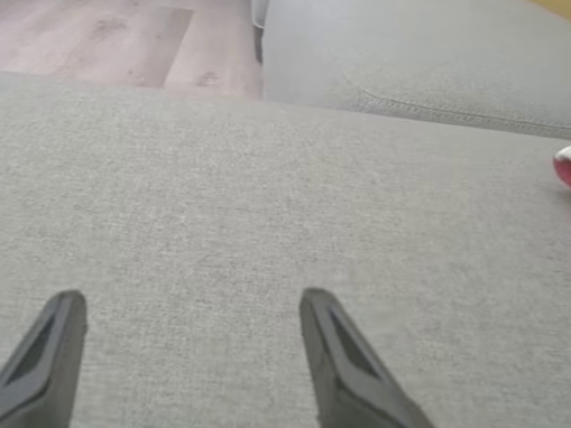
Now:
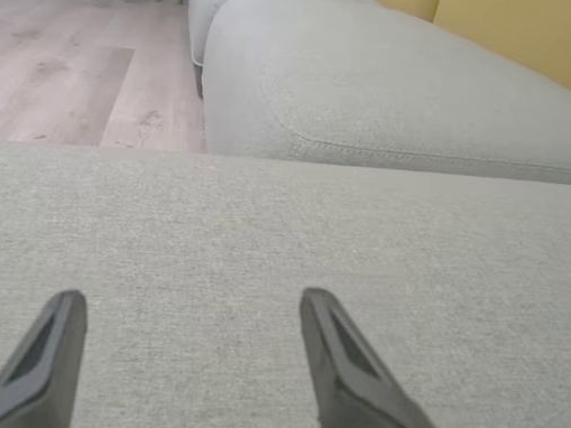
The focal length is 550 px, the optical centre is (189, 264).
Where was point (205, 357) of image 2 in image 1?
[282, 266]
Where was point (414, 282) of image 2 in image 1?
[482, 219]
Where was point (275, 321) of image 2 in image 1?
[347, 241]
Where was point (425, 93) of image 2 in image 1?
[497, 56]
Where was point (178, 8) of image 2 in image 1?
out of view
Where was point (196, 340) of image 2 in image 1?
[274, 251]
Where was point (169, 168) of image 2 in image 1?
[242, 108]
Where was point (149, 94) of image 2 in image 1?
[207, 56]
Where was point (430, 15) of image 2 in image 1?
out of view
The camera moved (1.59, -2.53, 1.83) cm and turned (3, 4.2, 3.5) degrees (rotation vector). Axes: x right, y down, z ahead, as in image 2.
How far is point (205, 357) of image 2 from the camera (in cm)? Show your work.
In image 1: (282, 266)
Lens distortion: small
Without the rotation = (282, 266) rotated by (-3, -4.2, -3.5) degrees = (242, 290)
Parallax in y = 290 - 357 = -67 px
Pixels from centre = 290 - 264 = 26 px
Depth = (focal length * move down - pixels from centre * move ahead) / parallax = (550 * (-2.53) - 26 * 1.83) / (-67) = (-1391.5 - 47.58) / (-67) = -1439.08 / (-67) = 21.5 cm
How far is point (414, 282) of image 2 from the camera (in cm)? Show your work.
In image 1: (482, 219)
Lens distortion: small
Without the rotation = (482, 219) rotated by (-3, -4.2, -3.5) degrees = (429, 233)
Parallax in y = 233 - 282 = -49 px
Pixels from centre = 233 - 264 = -31 px
Depth = (focal length * move down - pixels from centre * move ahead) / parallax = (550 * (-2.53) - (-31) * 1.83) / (-49) = (-1391.5 - (-56.73)) / (-49) = -1334.77 / (-49) = 27.2 cm
